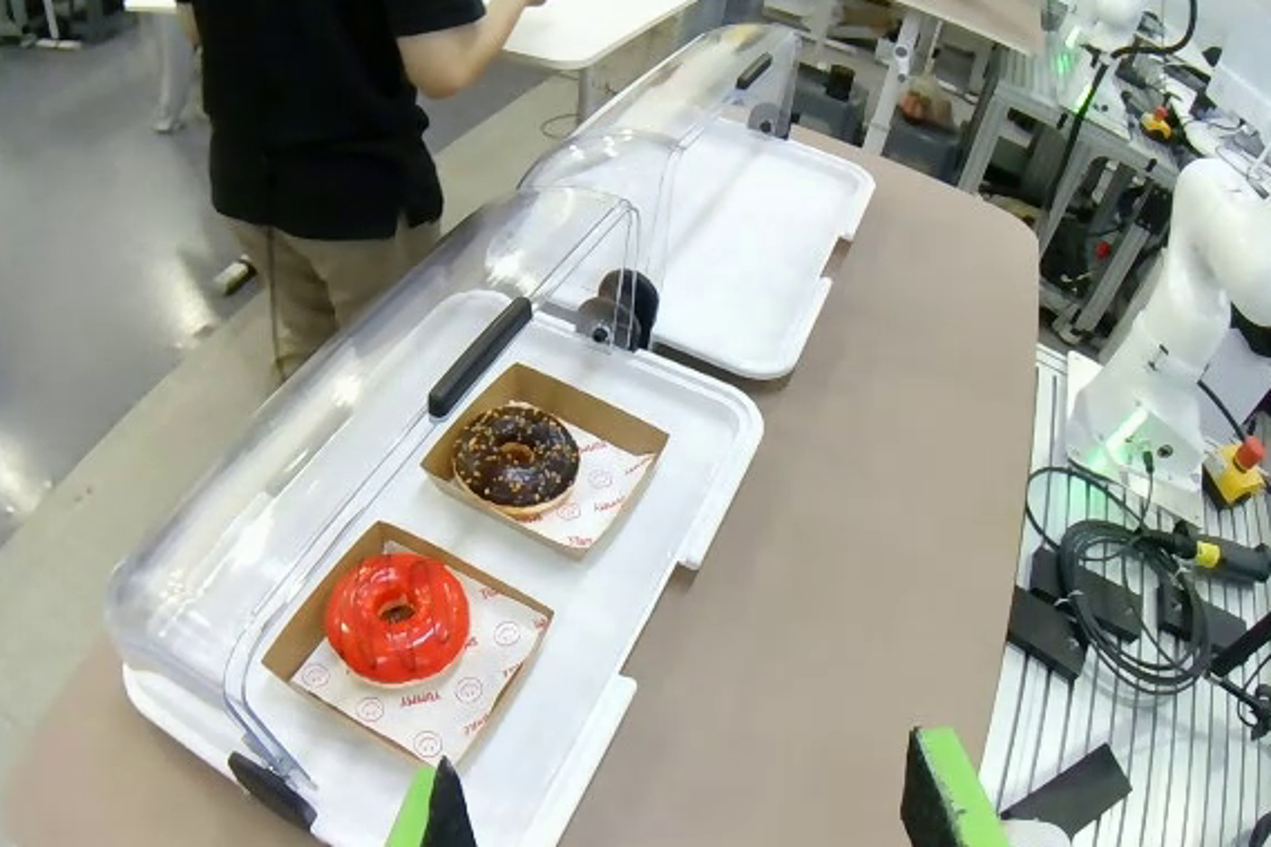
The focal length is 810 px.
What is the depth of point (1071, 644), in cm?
74.4
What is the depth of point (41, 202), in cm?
213.2
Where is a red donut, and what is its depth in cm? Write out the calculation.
Pixel: (398, 611)
Edges: (327, 620), (467, 620)
Size in the image = 467 - 327 = 140 px
Real size ~ 9.1 cm
Distance = focal length * real size / size in the image = 810 * 9.1 / 140 = 52.6 cm
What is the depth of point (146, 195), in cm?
218.6
